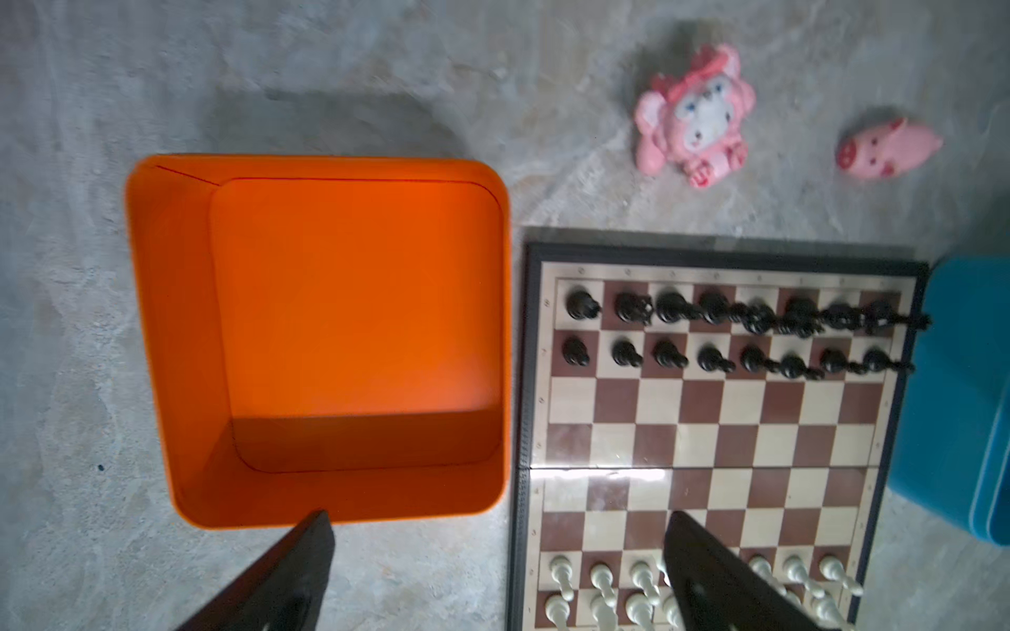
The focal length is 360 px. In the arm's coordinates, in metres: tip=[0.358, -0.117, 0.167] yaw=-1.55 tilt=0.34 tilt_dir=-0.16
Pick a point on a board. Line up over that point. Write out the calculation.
Board: at (763, 452)
Where the gripper would land: (479, 370)
Error right in the image ~ 0.207 m
Error up in the image ~ -0.058 m
Image right, in the arm's axes = (cos(yaw), sin(yaw)) = (cos(-1.55), sin(-1.55)) = (0.021, -1.000)
Image up, in the arm's axes = (-sin(yaw), cos(yaw)) = (1.000, 0.021)
Move = error right * image right + error up * image up = 0.207 * (0.021, -1.000) + (-0.058) * (1.000, 0.021) = (-0.054, -0.208) m
Goal = tip + move = (0.358, -0.117) + (-0.054, -0.208) = (0.304, -0.325) m
Length of the move = sqrt((-0.054)**2 + (-0.208)**2) = 0.215 m
Lined up already (within 0.02 m)? 0.215 >= 0.02, so no
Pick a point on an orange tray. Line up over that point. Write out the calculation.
Orange tray: at (324, 272)
Where the gripper would land: (479, 370)
Error right in the image ~ -0.100 m
Error up in the image ~ 0.063 m
Image right, in the arm's axes = (cos(yaw), sin(yaw)) = (cos(-1.55), sin(-1.55)) = (0.021, -1.000)
Image up, in the arm's axes = (-sin(yaw), cos(yaw)) = (1.000, 0.021)
Move = error right * image right + error up * image up = -0.100 * (0.021, -1.000) + 0.063 * (1.000, 0.021) = (0.061, 0.101) m
Goal = tip + move = (0.358, -0.117) + (0.061, 0.101) = (0.419, -0.016) m
Length of the move = sqrt(0.061**2 + 0.101**2) = 0.118 m
Lined up already (within 0.02 m)? 0.118 >= 0.02, so no
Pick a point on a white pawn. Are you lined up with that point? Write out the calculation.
White pawn: at (832, 568)
Where the gripper would land: (479, 370)
Error right in the image ~ 0.272 m
Error up in the image ~ -0.148 m
Image right, in the arm's axes = (cos(yaw), sin(yaw)) = (cos(-1.55), sin(-1.55)) = (0.021, -1.000)
Image up, in the arm's axes = (-sin(yaw), cos(yaw)) = (1.000, 0.021)
Move = error right * image right + error up * image up = 0.272 * (0.021, -1.000) + (-0.148) * (1.000, 0.021) = (-0.142, -0.275) m
Goal = tip + move = (0.358, -0.117) + (-0.142, -0.275) = (0.216, -0.392) m
Length of the move = sqrt((-0.142)**2 + (-0.275)**2) = 0.309 m
Lined up (within 0.02 m)? 0.309 >= 0.02, so no
